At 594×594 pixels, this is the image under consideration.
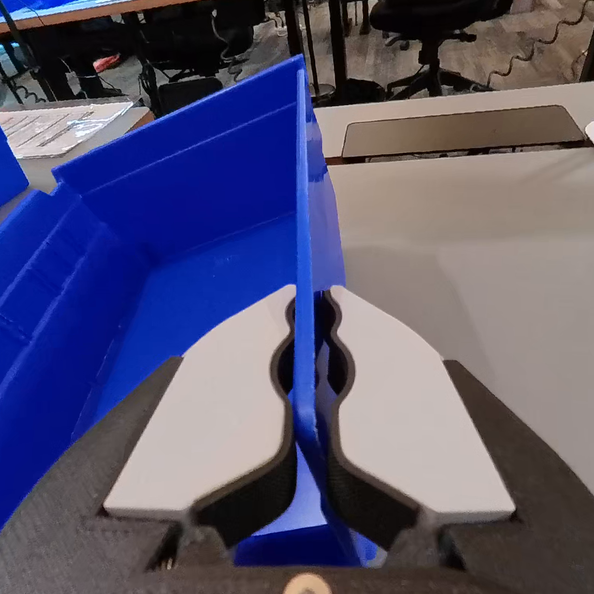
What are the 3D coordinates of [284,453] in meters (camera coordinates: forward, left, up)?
(0.072, 0.002, -0.027)

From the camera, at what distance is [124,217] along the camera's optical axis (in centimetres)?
36.2

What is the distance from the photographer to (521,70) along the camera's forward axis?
2470mm

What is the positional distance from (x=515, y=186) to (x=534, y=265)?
0.379 feet

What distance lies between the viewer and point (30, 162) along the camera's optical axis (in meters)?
0.565

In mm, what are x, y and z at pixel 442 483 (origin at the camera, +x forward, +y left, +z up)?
(65, -24, -30)

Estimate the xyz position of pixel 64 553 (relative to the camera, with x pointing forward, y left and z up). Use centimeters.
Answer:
(5.8, 3.2, -3.6)

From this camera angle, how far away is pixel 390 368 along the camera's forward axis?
90 mm

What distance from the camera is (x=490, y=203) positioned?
14.71 inches

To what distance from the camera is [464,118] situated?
0.512 m

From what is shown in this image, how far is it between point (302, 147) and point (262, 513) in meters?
0.156

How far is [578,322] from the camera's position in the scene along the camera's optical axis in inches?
10.28

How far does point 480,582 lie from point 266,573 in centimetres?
2.7

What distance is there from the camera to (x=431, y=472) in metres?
0.067

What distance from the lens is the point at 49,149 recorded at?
0.581 meters
